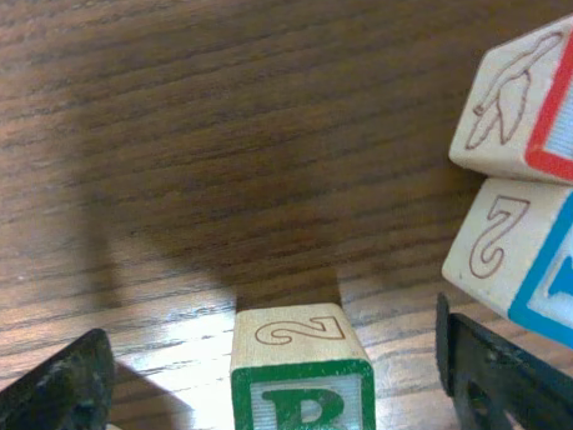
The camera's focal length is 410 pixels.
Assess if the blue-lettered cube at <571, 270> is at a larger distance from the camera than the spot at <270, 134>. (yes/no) No
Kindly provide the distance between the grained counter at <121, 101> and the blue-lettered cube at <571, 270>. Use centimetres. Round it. 11 centimeters
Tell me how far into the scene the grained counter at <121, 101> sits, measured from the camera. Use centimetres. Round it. 10 centimeters
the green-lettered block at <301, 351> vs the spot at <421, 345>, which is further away The spot at <421, 345>
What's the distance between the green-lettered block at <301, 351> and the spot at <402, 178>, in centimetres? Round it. 5 centimeters
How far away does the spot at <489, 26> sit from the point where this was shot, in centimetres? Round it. 11 centimeters
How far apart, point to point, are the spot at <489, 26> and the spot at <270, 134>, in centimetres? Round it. 6 centimeters
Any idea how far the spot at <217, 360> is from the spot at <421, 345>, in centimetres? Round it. 6 centimeters
